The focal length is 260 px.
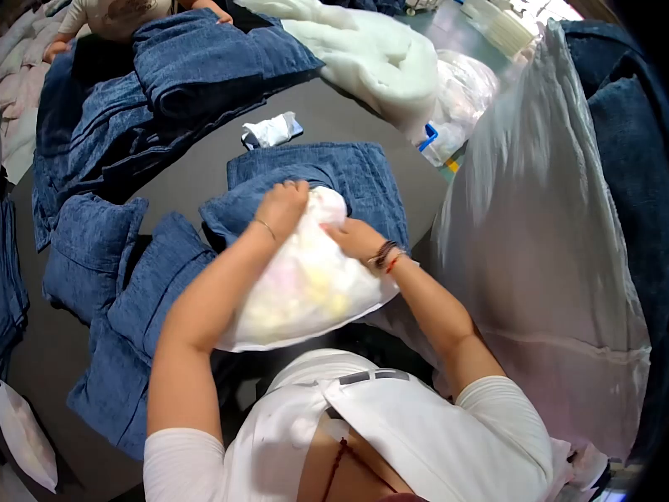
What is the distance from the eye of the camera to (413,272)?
389 mm

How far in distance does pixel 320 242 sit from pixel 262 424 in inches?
11.48

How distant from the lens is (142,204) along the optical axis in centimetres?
41.7

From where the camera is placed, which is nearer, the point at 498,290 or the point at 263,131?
the point at 498,290

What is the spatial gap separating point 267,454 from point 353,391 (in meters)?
0.11

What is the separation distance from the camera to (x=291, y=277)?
0.39 meters

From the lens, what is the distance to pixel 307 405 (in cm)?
22.1

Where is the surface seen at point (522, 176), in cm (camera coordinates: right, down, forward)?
(25.0, -10.0, 26.1)

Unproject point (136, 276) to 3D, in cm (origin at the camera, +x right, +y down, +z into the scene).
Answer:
(-37.4, 4.4, 38.2)

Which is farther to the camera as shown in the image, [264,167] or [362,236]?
[264,167]

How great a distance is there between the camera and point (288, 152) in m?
0.61

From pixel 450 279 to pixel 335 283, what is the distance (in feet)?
0.97

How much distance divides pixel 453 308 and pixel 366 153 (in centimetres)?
49.7

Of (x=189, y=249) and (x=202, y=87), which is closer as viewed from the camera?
(x=189, y=249)

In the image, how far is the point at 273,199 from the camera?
396 millimetres

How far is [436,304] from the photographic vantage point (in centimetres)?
36.6

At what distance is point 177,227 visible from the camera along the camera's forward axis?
458 mm

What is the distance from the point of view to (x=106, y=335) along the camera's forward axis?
330 mm

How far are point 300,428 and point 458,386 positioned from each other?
0.20 m

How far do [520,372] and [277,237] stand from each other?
1.462ft

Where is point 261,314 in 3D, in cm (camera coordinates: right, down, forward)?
(-10.9, 9.5, 36.7)
